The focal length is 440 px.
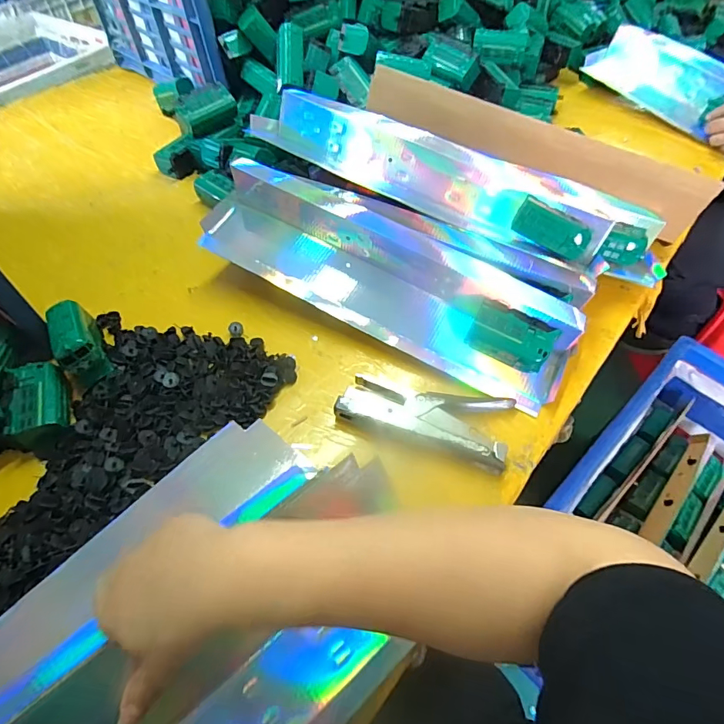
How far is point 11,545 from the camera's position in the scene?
1.330 ft

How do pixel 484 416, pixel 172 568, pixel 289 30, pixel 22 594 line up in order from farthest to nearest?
pixel 289 30 → pixel 484 416 → pixel 22 594 → pixel 172 568

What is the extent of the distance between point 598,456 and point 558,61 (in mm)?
818

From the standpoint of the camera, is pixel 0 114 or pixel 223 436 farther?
pixel 0 114

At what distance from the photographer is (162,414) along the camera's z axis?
49.0 centimetres

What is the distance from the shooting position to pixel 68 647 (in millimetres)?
342

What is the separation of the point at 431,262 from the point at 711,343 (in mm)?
869

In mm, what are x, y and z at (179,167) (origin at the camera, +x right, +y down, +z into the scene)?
(-313, -334, 762)

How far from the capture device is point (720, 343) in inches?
39.79

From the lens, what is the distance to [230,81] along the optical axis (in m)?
0.793

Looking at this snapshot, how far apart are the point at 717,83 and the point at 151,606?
1192mm

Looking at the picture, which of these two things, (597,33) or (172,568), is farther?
(597,33)

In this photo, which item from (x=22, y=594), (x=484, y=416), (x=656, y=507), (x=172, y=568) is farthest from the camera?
(x=656, y=507)

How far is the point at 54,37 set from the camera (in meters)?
2.036

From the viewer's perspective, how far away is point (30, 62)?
2092 millimetres

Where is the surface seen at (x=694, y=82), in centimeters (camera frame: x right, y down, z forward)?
(64.4, -54.1, 85.9)

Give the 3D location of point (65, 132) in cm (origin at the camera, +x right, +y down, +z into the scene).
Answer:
(-58.8, -45.5, 88.0)

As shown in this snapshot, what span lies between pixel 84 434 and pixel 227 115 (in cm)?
58.4

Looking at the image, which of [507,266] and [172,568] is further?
[507,266]

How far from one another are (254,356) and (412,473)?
0.759 ft

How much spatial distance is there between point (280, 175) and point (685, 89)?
33.69 inches

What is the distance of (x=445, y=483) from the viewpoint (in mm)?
450

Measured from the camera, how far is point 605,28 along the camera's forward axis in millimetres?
1009
